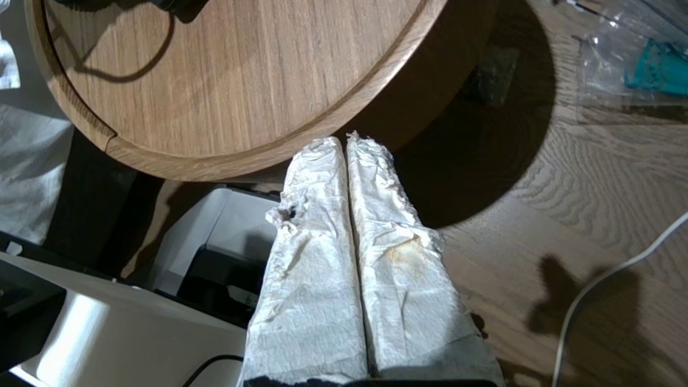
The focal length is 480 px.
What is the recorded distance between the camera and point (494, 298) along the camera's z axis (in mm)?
864

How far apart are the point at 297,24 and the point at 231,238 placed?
0.467 meters

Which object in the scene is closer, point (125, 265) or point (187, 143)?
point (187, 143)

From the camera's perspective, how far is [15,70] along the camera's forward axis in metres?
0.573

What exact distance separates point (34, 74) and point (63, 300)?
446mm

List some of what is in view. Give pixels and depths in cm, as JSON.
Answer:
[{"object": "plastic bag", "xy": [661, 60], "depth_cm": 62.8}]

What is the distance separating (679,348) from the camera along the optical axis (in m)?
0.767

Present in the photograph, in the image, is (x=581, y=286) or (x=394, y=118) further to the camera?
(x=581, y=286)

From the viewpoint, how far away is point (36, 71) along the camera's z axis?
609mm

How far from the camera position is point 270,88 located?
0.327 meters

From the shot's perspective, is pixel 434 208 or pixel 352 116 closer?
pixel 352 116

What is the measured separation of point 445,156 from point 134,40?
62.3 cm

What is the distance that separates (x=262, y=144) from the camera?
0.327 meters

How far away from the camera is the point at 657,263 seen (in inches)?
30.31

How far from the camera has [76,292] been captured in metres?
0.308

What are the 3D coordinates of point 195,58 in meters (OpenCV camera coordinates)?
(-0.113, -0.103, 0.351)

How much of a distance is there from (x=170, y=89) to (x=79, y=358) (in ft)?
0.664

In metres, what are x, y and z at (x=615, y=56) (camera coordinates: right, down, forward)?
(0.360, -0.183, 0.655)
